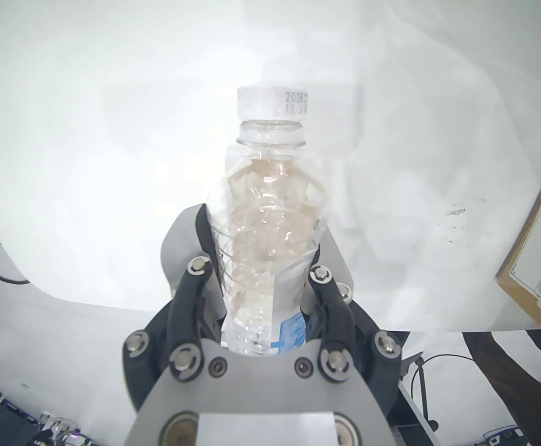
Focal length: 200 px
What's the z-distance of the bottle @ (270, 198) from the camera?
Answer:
The bottle @ (270, 198) has a depth from the camera of 89 mm.
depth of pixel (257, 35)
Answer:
Seen from the camera, pixel (257, 35) lies at a depth of 110 mm.
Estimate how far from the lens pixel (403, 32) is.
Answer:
From the look of it, pixel (403, 32) is 101 mm from the camera.
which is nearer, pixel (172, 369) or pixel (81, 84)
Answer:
For pixel (172, 369) versus pixel (81, 84), closer to the camera is pixel (172, 369).
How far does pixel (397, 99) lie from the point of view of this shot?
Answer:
The distance between the lens and pixel (397, 99) is 116 mm.
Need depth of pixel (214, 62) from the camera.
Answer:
The z-distance from the camera to pixel (214, 62) is 118 mm.
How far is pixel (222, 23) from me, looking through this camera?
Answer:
Pixel (222, 23) is at a depth of 108 mm.
